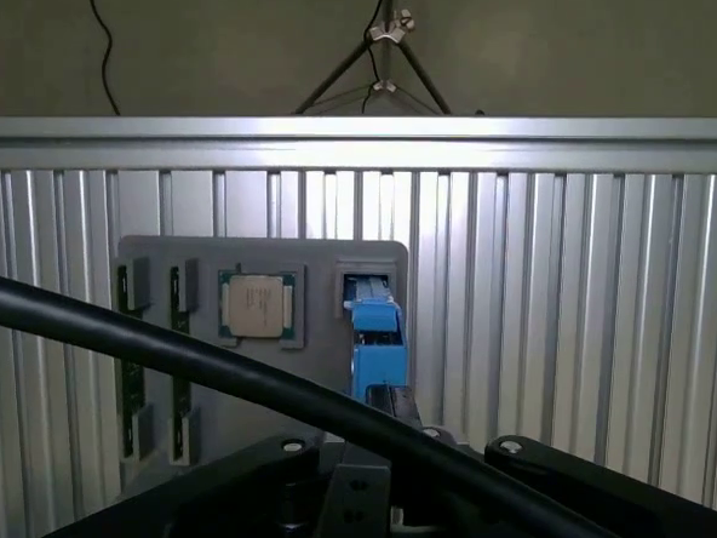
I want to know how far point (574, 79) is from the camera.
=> approximately 119.5 cm
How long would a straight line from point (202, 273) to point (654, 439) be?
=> approximately 35.1 cm
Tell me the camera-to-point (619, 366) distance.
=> approximately 34.3 cm
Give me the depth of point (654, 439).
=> approximately 34.8 cm
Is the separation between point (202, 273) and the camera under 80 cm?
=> yes
